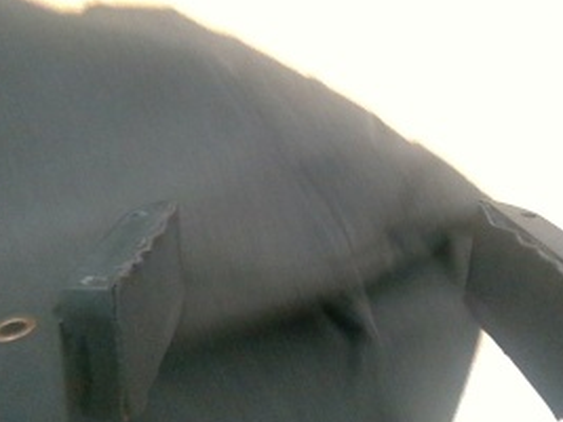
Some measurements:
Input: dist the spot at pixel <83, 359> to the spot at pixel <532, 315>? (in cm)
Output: 7.4 centimeters.
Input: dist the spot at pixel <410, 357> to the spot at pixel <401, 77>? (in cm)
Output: 15.9 centimeters.
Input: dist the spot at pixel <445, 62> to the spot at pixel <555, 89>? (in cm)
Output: 6.0 centimeters.
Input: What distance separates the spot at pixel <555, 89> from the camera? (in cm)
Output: 24.4 centimeters.
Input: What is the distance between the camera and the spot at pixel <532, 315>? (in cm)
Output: 8.0 centimeters.
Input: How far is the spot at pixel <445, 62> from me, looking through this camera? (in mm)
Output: 264 millimeters.
